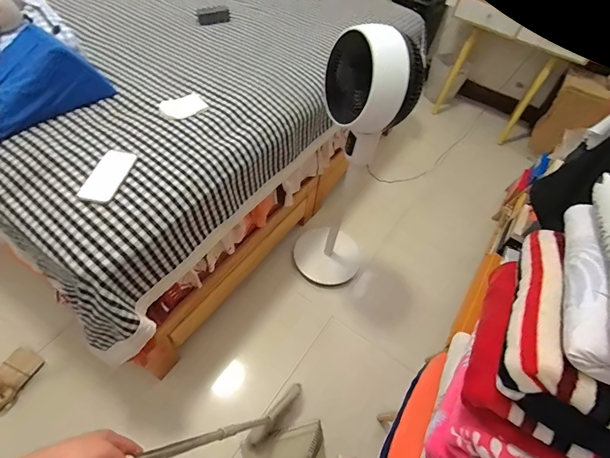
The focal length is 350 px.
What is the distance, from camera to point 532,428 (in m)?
0.467

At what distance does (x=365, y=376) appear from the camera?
1346 mm

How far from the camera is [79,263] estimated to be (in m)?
0.762

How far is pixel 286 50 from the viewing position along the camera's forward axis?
4.564 feet

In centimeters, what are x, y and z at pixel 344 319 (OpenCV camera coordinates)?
(17.1, 39.0, 150.0)

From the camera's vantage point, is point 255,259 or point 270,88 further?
point 255,259

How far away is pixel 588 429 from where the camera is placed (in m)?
0.432

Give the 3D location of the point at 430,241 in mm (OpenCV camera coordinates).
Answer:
(675, 67, 1874)

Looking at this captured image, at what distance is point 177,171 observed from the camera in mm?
912

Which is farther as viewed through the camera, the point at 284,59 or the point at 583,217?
the point at 284,59

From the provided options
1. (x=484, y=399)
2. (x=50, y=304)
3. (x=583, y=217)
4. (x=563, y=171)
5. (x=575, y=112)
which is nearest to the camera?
(x=484, y=399)

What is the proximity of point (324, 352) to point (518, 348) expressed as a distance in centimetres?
100.7

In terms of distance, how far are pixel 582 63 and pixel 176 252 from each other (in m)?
2.499

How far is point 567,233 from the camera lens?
0.644 meters

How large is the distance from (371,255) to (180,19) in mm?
1315

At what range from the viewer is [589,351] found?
1.362ft

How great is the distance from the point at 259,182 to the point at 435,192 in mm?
1232

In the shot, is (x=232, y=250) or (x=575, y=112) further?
(x=575, y=112)

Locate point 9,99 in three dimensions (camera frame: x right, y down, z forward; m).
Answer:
(-0.774, -0.340, 0.910)

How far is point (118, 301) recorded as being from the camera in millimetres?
790

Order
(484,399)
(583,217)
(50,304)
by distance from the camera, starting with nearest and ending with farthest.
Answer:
(484,399)
(583,217)
(50,304)

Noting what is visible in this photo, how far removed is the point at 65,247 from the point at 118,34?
96.6 centimetres

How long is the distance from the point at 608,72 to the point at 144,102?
255.9 cm
